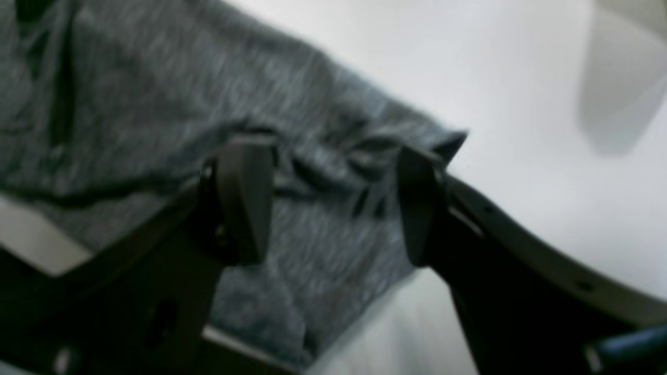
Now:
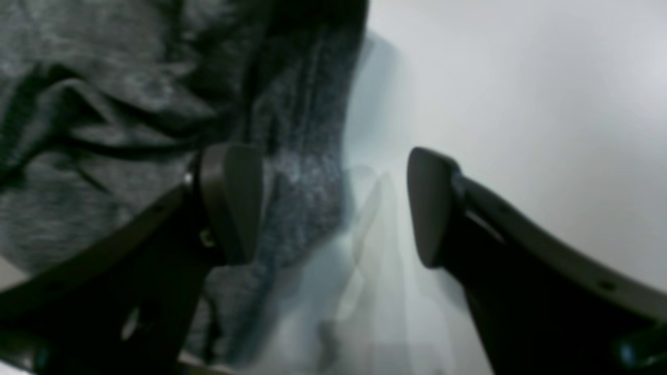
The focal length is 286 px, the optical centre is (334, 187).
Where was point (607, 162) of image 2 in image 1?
hidden
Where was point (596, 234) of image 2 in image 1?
hidden
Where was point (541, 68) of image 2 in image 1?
[465, 168]
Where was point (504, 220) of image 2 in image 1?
on the gripper
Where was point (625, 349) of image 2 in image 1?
on the gripper
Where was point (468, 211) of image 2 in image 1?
on the gripper
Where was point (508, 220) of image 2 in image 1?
on the gripper
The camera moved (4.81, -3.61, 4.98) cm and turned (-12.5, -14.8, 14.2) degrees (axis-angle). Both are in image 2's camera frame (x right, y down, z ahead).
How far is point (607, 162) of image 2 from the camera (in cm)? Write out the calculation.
Match in image 1: hidden, so can't triangulate
Depth ≈ 13.6 cm
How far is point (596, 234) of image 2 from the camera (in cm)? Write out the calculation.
Match in image 1: hidden, so can't triangulate
Depth ≈ 13.8 cm
